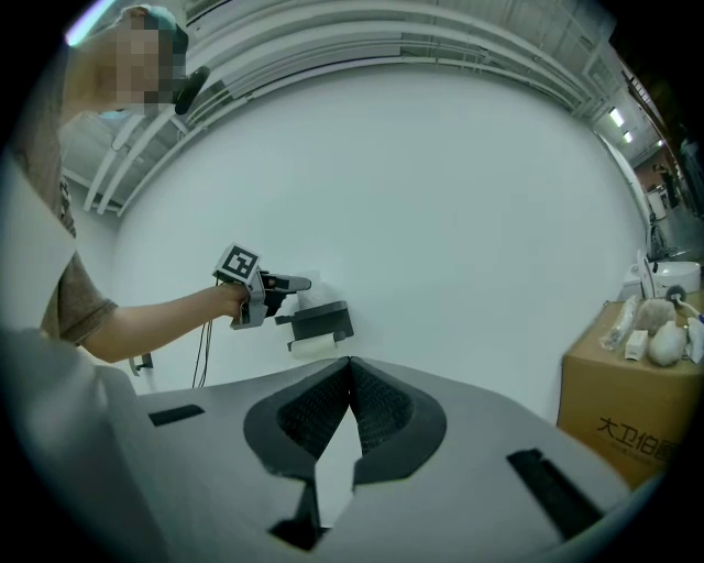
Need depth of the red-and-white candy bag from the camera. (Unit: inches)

I don't see a red-and-white candy bag.

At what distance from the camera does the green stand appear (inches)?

I can't find the green stand in this picture.

